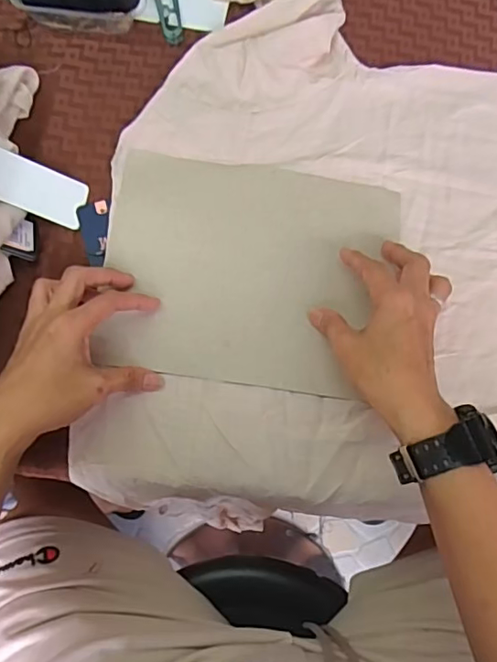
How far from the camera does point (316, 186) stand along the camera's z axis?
0.494 metres

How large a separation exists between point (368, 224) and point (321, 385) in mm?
156

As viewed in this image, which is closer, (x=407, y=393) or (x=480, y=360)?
(x=407, y=393)

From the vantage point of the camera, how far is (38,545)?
498 mm

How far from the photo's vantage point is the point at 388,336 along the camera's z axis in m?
0.378

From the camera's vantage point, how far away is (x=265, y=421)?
0.432m

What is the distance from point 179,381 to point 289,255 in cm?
14.6

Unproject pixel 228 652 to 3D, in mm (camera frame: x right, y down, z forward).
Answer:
(-17, 267, 430)

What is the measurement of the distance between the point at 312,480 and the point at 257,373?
97 mm

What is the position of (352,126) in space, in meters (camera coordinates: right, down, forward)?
(0.100, -0.195, 0.518)

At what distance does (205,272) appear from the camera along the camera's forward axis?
0.462 meters

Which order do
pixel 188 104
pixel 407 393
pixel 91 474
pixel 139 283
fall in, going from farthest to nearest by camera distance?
pixel 188 104
pixel 139 283
pixel 91 474
pixel 407 393

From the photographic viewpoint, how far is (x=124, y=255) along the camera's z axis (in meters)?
0.471

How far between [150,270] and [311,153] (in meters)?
0.189

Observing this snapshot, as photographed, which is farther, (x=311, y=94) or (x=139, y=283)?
(x=311, y=94)

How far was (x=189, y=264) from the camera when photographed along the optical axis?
0.464 meters

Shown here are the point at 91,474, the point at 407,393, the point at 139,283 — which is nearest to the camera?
the point at 407,393

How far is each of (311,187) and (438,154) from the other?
5.07 inches

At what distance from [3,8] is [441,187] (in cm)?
46.4

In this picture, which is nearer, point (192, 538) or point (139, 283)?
point (139, 283)

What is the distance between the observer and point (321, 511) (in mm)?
433

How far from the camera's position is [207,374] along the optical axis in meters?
0.441

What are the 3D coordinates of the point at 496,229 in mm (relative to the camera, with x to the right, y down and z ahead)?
(226, -92, 489)
